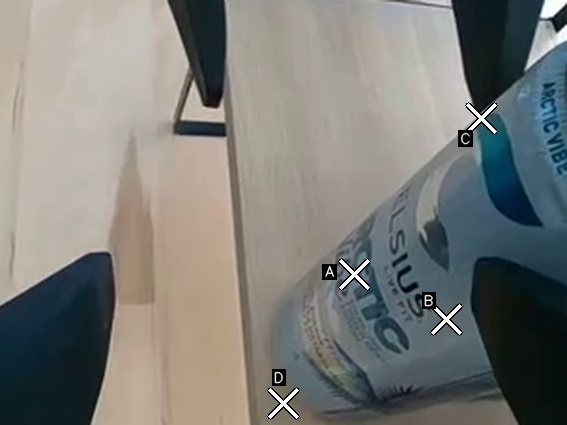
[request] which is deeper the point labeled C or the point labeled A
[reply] Comparing the point labeled A and the point labeled C, the more distant object is the point labeled A.
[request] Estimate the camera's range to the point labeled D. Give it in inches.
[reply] The estimated depth of the point labeled D from the camera is 8.7 in.
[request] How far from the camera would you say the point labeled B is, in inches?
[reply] Measured from the camera, the point labeled B is 5.2 in away.
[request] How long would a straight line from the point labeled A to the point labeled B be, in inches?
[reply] The segment joining the point labeled A and the point labeled B has a length of 1.4 in.
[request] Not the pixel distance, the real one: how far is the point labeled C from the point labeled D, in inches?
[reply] The straight-line distance between the point labeled C and the point labeled D is 5.4 in.
